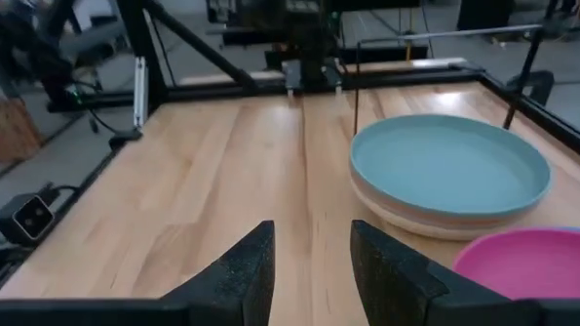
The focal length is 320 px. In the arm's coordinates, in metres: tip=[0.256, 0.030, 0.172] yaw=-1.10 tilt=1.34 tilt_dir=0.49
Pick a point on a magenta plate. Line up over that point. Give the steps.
Magenta plate: pixel (527, 261)
Going straight down, the gripper lands: below the image
Offset right in the image: about 0.182 m
Offset up in the image: about 0.098 m
Image right, in the arm's axes = (cos(yaw), sin(yaw)) = (cos(-1.10), sin(-1.10)) = (0.454, -0.891)
Image up, in the arm's axes = (-sin(yaw), cos(yaw)) = (0.891, 0.454)
Move = offset right * image right + offset up * image up = 0.182 * (0.454, -0.891) + 0.098 * (0.891, 0.454) = (0.170, -0.118) m
Target = tip + move = (0.256, 0.030) + (0.170, -0.118) = (0.426, -0.088) m
Distance to move = sqrt(0.170^2 + (-0.118)^2) = 0.207 m
Lined up already (within 0.02 m)? 0.207 >= 0.02, so no
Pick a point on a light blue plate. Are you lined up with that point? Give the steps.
Light blue plate: pixel (451, 165)
Going straight down, the gripper lands: below the image
Offset right in the image: about 0.180 m
Offset up in the image: about 0.242 m
Image right, in the arm's axes = (cos(yaw), sin(yaw)) = (cos(-1.10), sin(-1.10)) = (0.454, -0.891)
Image up, in the arm's axes = (-sin(yaw), cos(yaw)) = (0.891, 0.454)
Move = offset right * image right + offset up * image up = 0.180 * (0.454, -0.891) + 0.242 * (0.891, 0.454) = (0.297, -0.051) m
Target = tip + move = (0.256, 0.030) + (0.297, -0.051) = (0.553, -0.021) m
Distance to move = sqrt(0.297^2 + (-0.051)^2) = 0.301 m
Lined up (within 0.02 m)? 0.301 >= 0.02, so no
